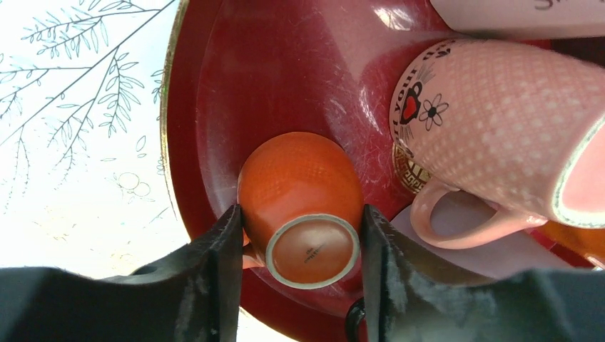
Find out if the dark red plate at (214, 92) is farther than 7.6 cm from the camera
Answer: Yes.
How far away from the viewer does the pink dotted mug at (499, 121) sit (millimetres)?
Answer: 104 mm.
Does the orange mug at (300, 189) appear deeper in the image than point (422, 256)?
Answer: Yes.
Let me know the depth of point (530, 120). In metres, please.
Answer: 0.096 m.
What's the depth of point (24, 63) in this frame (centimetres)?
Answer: 13.0 cm.
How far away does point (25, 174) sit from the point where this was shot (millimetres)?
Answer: 147 mm.
